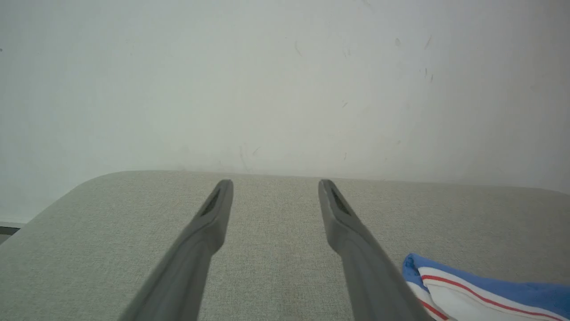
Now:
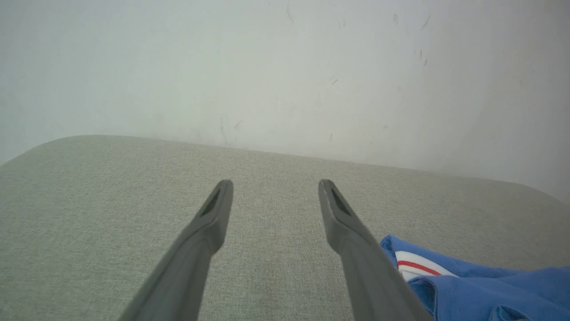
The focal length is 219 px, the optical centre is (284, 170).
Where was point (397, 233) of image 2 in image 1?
[418, 251]
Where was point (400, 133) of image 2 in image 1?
[413, 148]
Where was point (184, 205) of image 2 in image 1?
hidden
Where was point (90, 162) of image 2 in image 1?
[129, 198]
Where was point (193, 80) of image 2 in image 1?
[214, 115]
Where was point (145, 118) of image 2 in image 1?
[172, 152]
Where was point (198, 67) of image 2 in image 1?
[218, 103]
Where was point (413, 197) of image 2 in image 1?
[432, 213]
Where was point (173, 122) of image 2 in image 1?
[196, 153]
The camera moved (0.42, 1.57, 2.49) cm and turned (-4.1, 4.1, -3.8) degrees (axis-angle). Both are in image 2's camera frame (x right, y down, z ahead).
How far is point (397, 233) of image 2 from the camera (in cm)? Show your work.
In image 1: (418, 251)
Lens distortion: small
Corrected for the turn = (418, 251) rotated by (4.1, -4.1, 3.8) degrees = (390, 238)
Disparity in x = 390 - 397 = -7 px, too small to triangulate
Estimated depth ≈ 25.8 cm
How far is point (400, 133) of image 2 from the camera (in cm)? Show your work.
In image 1: (413, 148)
Lens distortion: small
Corrected for the turn = (413, 148) rotated by (4.1, -4.1, 3.8) degrees = (395, 141)
Disparity in y = 141 - 133 = 8 px, too small to triangulate
Estimated depth ≈ 54.4 cm
